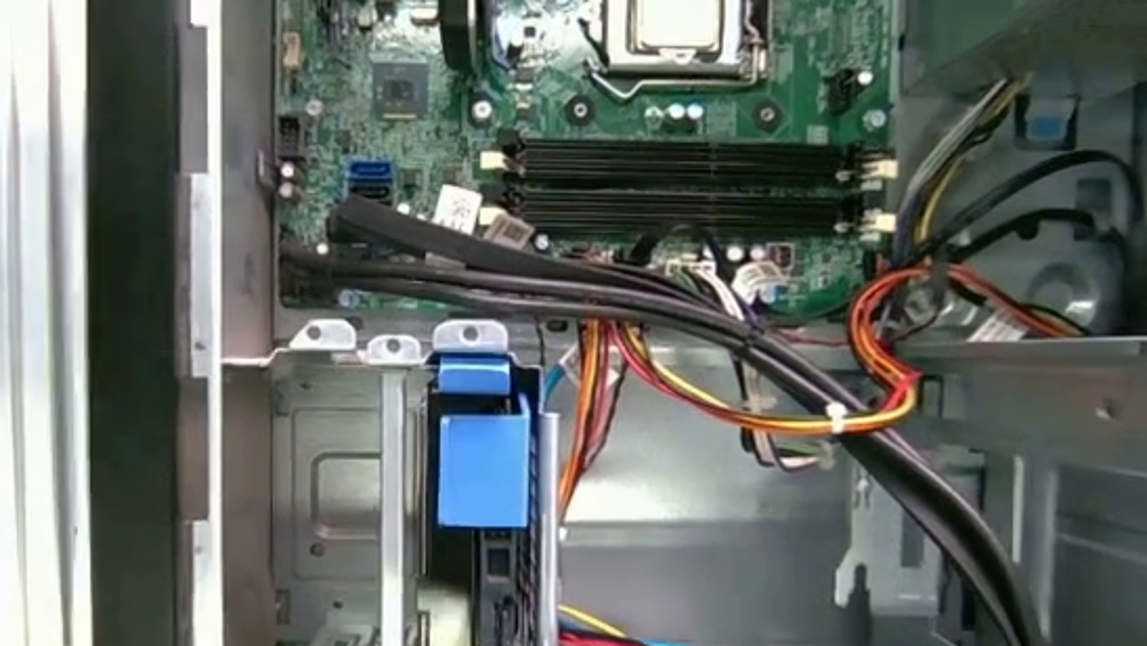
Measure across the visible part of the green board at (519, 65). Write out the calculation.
Actual size ≈ 24.2 cm
Endpoints: (282, 65), (890, 65)
Apparent size = 890 − 282 = 608 px
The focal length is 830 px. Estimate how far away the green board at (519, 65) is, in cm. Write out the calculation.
Distance = focal length × actual size ÷ apparent size = 830 × 24.2 ÷ 608 = 33.0 cm
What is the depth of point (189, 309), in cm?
18.0
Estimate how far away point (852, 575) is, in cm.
29.5
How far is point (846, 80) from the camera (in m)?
0.320
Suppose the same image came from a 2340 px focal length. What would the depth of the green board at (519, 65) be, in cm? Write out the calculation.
Distance = focal length × actual size ÷ apparent size = 2340 × 24.2 ÷ 608 = 93.1 cm
